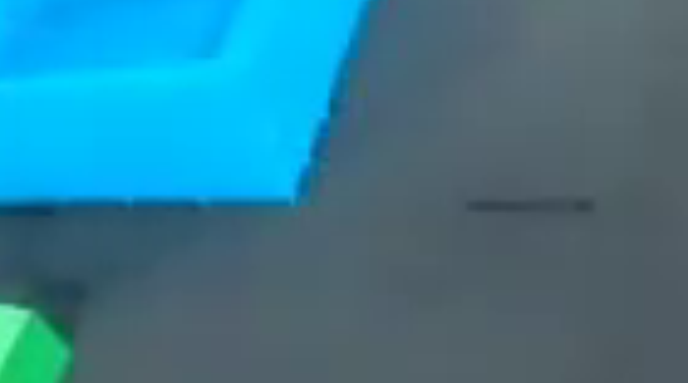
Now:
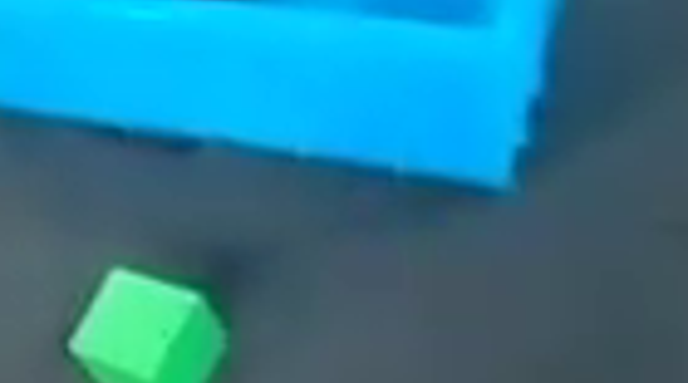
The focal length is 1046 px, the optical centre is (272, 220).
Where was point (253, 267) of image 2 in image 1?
[92, 292]
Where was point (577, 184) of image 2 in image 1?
[355, 187]
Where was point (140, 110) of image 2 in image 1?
[7, 184]
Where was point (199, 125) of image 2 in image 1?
[53, 189]
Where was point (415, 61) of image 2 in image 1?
[175, 96]
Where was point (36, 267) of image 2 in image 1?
out of view
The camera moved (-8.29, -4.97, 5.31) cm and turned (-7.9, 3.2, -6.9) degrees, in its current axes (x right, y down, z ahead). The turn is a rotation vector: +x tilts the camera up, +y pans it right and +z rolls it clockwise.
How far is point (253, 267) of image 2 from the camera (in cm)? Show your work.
In image 1: (92, 292)
Lens distortion: small
Corrected for the turn = (92, 292) rotated by (7.9, -3.2, 6.9) degrees = (32, 122)
Shift in x = 32 − 253 = -221 px
Pixels from centre = 32 − 272 = -240 px
Depth = (focal length × move right − pixels from centre × move ahead) / shift = (1046 × (-8.29) − (-240) × 5.31) / (-221) = (-8671.34 − (-1274.4)) / (-221) = -7396.94 / (-221) = 33.5 cm
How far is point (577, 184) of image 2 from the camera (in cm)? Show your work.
In image 1: (355, 187)
Lens distortion: too large to triangulate
Depth ≈ 32.1 cm
